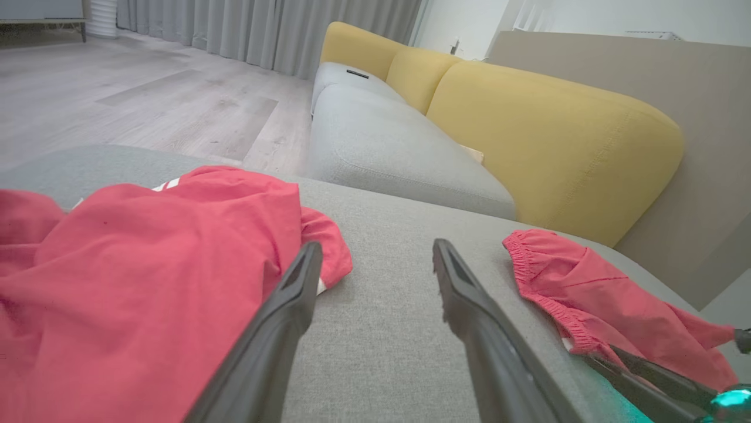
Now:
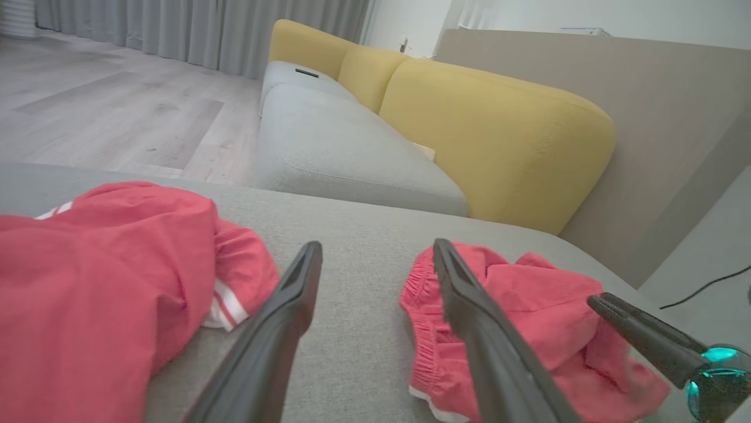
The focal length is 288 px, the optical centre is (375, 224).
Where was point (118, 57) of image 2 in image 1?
[185, 56]
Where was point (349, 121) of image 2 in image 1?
[399, 121]
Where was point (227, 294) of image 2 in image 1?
hidden
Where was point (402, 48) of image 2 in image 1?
[453, 50]
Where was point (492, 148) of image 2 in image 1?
[546, 153]
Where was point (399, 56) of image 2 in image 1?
[449, 58]
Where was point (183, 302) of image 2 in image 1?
[278, 269]
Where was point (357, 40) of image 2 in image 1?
[406, 41]
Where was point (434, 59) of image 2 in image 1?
[486, 61]
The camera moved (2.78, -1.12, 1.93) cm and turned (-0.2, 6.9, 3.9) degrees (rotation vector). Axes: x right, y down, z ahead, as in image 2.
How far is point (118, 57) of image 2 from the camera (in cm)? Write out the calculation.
Same point in image 1: (185, 56)
Lens distortion: too large to triangulate
Depth by eye ~ 226.8 cm
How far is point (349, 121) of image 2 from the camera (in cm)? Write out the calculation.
Same point in image 1: (399, 121)
Lens distortion: small
With the camera's turn undone = (399, 121) rotated by (0.2, -6.9, -3.9) degrees = (357, 120)
Parallax in x = 357 - 349 = 8 px, too small to triangulate
Depth by eye ~ 99.7 cm
